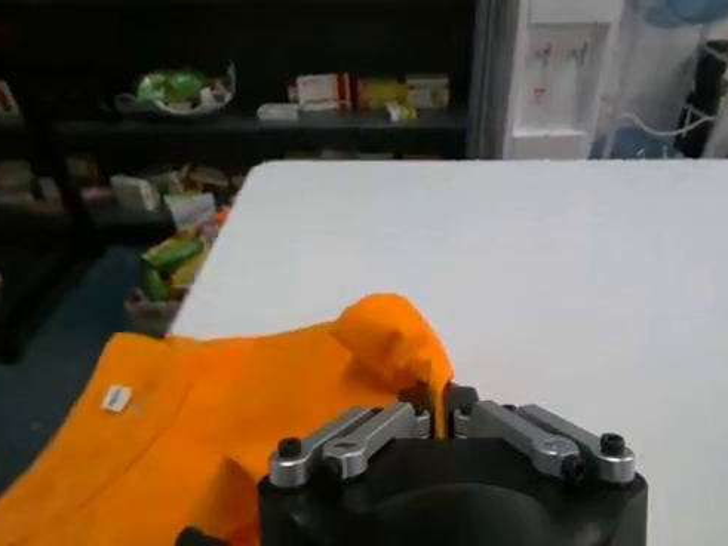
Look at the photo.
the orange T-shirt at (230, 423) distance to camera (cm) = 30.5
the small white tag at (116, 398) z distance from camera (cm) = 33.2
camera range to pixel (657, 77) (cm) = 169.8
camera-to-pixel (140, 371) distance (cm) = 34.9
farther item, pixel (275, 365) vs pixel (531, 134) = pixel (531, 134)
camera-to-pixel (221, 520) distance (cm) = 25.9
